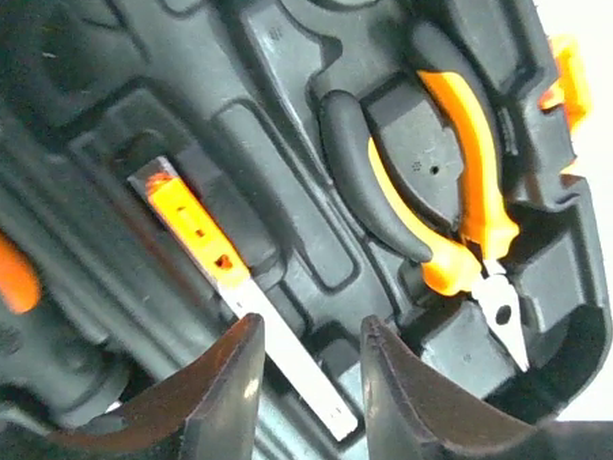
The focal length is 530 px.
In this image, pixel (466,274) is behind pixel (219,393) by roughly 11.0 cm.
Pixel (529,403) is at a depth of 24.4 cm.
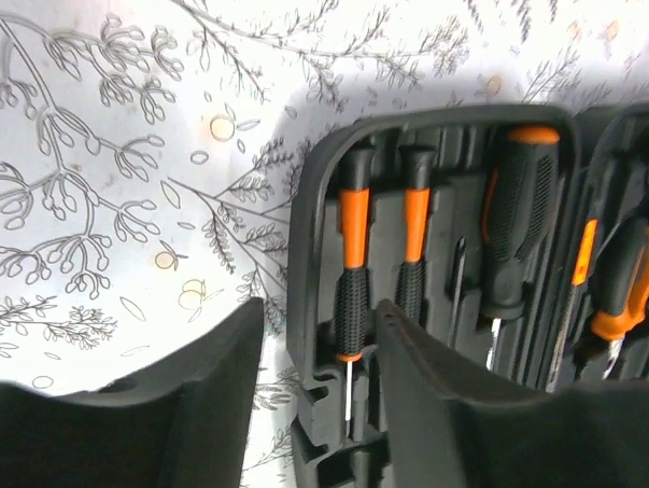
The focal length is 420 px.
In this image, pixel (277,438) is behind pixel (118,123) by roughly 7.5 cm.
Pixel (555,323) is at a depth of 24.4 cm.
